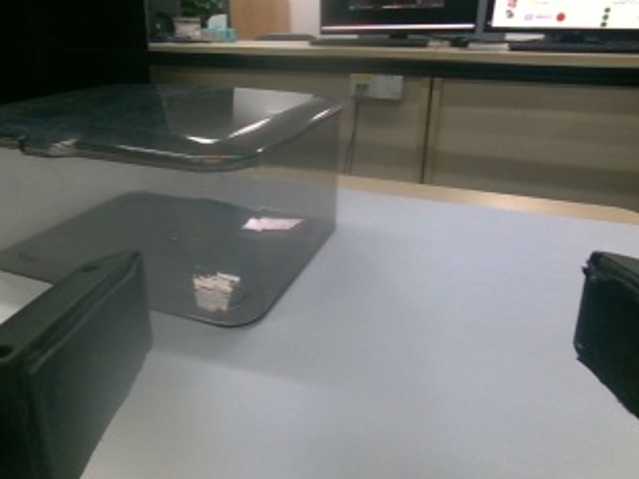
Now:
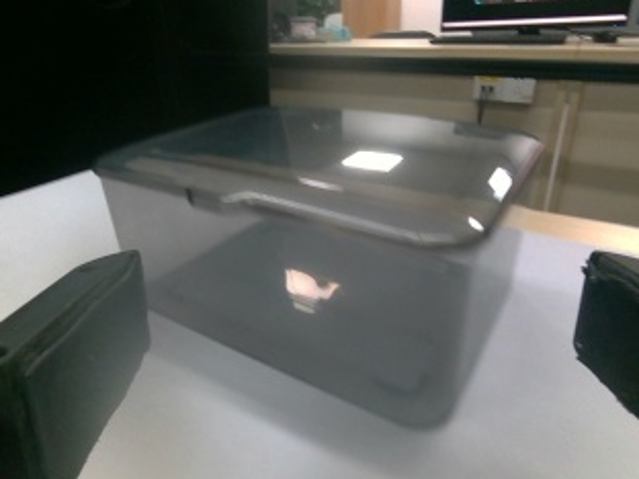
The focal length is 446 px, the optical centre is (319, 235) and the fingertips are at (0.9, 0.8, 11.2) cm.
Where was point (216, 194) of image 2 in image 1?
[46, 141]
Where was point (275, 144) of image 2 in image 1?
[113, 109]
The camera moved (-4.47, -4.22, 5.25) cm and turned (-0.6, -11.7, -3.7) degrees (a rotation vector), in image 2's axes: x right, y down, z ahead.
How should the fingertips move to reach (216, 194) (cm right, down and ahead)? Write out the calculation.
In image 1: (46, 141)
Lens distortion: small
Without the rotation = (46, 141) rotated by (0.6, 11.7, 3.7) degrees = (164, 132)
Parallax in y = 132 - 194 = -62 px
Pixels from centre = 132 - 235 = -103 px
Depth = (focal length * move down - pixels from centre * move ahead) / parallax = (446 * (-4.22) - (-103) * 5.25) / (-62) = (-1882.12 - (-540.75)) / (-62) = -1341.37 / (-62) = 21.6 cm
Right of the camera = (x - centre x) * depth / focal length = (216 - 319) * 21.6 / 446 = -5.0 cm
Down from the camera = (y - centre y) * depth / focal length = (194 - 235) * 21.6 / 446 = -2.0 cm
Offset = (right, down, depth) - fingertips = (-5.0, -2.0, 21.6) - (0.9, 0.8, 11.2) = (-5.9, -2.8, 10.4) cm
Between the fingers? no
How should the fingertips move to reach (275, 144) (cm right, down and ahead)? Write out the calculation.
In image 1: (113, 109)
Lens distortion: small
Without the rotation = (113, 109) rotated by (0.6, 11.7, 3.7) degrees = (223, 103)
Parallax in x = 223 - 275 = -52 px
Pixels from centre = 223 - 319 = -96 px
Depth = (focal length * move right - pixels from centre * move ahead) / parallax = (446 * (-4.47) - (-96) * 5.25) / (-52) = (-1993.62 - (-504)) / (-52) = -1489.62 / (-52) = 28.6 cm
Right of the camera = (x - centre x) * depth / focal length = (275 - 319) * 28.6 / 446 = -2.8 cm
Down from the camera = (y - centre y) * depth / focal length = (144 - 235) * 28.6 / 446 = -5.8 cm
Offset = (right, down, depth) - fingertips = (-2.8, -5.8, 28.6) - (0.9, 0.8, 11.2) = (-3.7, -6.6, 17.4) cm
Between the fingers? no
